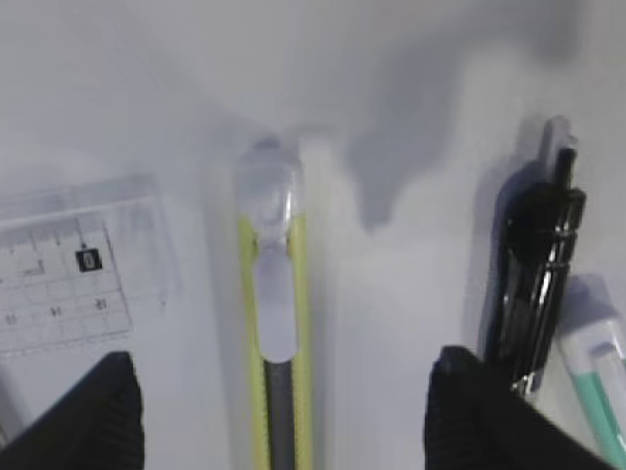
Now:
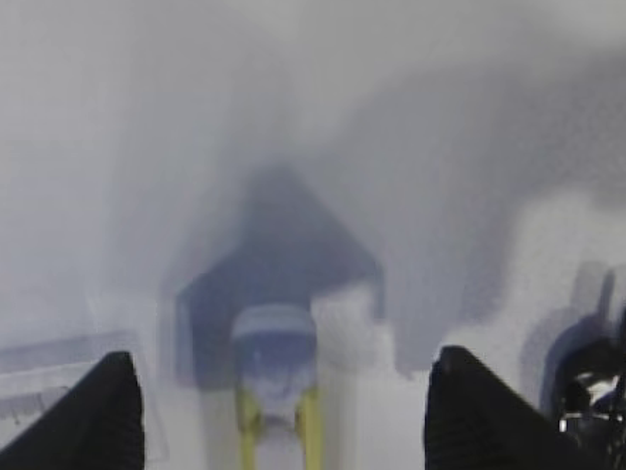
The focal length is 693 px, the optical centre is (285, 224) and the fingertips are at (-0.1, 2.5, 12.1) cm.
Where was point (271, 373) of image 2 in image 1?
[264, 204]
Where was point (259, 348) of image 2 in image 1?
[255, 181]
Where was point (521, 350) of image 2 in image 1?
[474, 194]
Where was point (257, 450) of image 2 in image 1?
[254, 268]
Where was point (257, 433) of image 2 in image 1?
[254, 254]
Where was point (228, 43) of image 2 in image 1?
out of view
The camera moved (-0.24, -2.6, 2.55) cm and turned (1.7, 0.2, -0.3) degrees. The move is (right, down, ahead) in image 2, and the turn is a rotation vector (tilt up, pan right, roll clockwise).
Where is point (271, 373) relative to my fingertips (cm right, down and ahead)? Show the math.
Match in image 1: (264, 204)
Lens distortion: small
With the camera's turn undone = (264, 204) rotated by (-1.7, -0.2, 0.3) degrees = (262, 224)
Parallax in y = 224 - 373 = -149 px
Pixels from centre = 224 - 224 = 0 px
Depth = (focal length * move down - pixels from centre * move ahead) / parallax = (693 * (-2.6) - 0 * 2.55) / (-149) = (-1801.8 - 0) / (-149) = -1801.8 / (-149) = 12.1 cm
Right of the camera = (x - centre x) * depth / focal length = (271 - 285) * 12.1 / 693 = -0.2 cm
Down from the camera = (y - centre y) * depth / focal length = (373 - 224) * 12.1 / 693 = 2.6 cm
From the fingertips = (right, down, depth) - fingertips = (-0.2, 2.6, 12.1) - (-0.1, 2.5, 12.1) = (-0.1, 0.1, 0.0) cm
Between the fingers? yes
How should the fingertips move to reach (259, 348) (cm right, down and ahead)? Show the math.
Match in image 1: (255, 181)
Lens distortion: small
With the camera's turn undone = (255, 181) rotated by (-1.7, -0.2, 0.3) degrees = (253, 201)
Parallax in y = 201 - 348 = -147 px
Pixels from centre = 201 - 224 = -23 px
Depth = (focal length * move down - pixels from centre * move ahead) / parallax = (693 * (-2.6) - (-23) * 2.55) / (-147) = (-1801.8 - (-58.65)) / (-147) = -1743.15 / (-147) = 11.9 cm
Right of the camera = (x - centre x) * depth / focal length = (259 - 285) * 11.9 / 693 = -0.4 cm
Down from the camera = (y - centre y) * depth / focal length = (348 - 224) * 11.9 / 693 = 2.1 cm
From the fingertips = (right, down, depth) - fingertips = (-0.4, 2.1, 11.9) - (-0.1, 2.5, 12.1) = (-0.3, -0.4, -0.2) cm
Between the fingers? yes
